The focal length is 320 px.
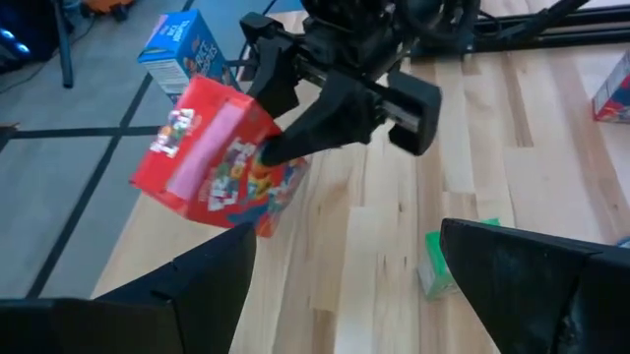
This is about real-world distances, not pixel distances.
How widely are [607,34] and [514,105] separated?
8.27 inches

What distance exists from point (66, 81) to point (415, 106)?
10.437 ft

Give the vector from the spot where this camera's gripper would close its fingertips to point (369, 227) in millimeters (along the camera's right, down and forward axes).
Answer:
(64, 49, 344)

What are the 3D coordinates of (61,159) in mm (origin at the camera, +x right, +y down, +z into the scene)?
(-1659, -130, 2041)

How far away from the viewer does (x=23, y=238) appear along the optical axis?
1.742m

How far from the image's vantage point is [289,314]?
413mm

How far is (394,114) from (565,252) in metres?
0.159

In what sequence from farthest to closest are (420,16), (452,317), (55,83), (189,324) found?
(55,83), (452,317), (420,16), (189,324)

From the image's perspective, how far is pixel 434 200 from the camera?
0.456 metres

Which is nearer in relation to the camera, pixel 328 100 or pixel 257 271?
pixel 328 100

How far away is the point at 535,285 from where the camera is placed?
65 mm

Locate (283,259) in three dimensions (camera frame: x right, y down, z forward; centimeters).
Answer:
(-4.9, 11.3, 45.5)

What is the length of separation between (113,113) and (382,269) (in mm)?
2383

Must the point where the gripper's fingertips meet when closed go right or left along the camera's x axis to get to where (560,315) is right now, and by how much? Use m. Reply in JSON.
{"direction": "right", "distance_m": 0.036}

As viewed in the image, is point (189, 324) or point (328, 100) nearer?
point (189, 324)

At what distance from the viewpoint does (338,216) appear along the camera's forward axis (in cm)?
47.2

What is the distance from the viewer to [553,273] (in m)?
0.062

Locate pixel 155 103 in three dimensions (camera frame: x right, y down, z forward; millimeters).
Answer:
(-1105, -518, 2152)

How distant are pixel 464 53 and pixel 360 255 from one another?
42.2 centimetres

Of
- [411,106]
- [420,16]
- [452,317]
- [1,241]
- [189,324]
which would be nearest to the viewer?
[189,324]

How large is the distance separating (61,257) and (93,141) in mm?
818

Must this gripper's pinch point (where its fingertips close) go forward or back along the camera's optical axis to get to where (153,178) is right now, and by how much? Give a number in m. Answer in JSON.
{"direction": "forward", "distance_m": 0.055}

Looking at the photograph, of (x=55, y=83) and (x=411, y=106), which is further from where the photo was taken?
(x=55, y=83)

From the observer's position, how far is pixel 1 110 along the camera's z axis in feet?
8.236

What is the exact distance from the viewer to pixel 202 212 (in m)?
0.175

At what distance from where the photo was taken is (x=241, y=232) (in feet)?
0.318

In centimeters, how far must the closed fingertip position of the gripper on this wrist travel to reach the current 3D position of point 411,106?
11.9
